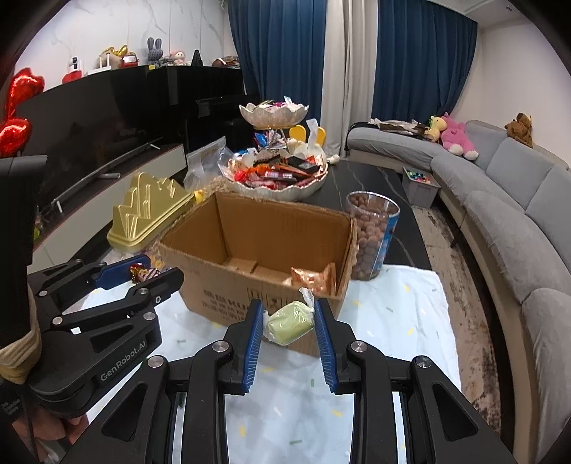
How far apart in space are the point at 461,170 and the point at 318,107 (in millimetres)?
1684

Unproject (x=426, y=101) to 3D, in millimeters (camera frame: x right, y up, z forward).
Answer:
(1561, 1633, 1725)

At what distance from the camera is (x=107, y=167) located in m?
1.056

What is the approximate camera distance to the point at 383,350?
285 millimetres

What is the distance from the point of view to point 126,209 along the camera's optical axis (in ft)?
1.055

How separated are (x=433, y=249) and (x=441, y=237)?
0.611ft

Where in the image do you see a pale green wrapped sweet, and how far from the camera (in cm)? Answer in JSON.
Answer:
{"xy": [291, 323], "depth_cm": 11.4}

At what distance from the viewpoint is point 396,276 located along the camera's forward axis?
39.8 cm

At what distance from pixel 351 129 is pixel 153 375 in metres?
2.207

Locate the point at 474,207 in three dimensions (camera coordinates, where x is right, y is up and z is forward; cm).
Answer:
(93.3, 19.0, 79.9)

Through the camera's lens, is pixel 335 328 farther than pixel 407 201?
No

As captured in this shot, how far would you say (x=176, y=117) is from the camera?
1393mm

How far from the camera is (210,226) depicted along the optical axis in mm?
355

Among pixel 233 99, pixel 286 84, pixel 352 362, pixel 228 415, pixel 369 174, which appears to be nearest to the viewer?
pixel 352 362

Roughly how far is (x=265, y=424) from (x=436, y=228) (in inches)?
59.83

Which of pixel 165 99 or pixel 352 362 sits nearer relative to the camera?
pixel 352 362

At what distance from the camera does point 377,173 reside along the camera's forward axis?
85.8 centimetres

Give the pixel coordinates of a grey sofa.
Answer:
(517, 221)

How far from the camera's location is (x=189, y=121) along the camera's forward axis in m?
1.422
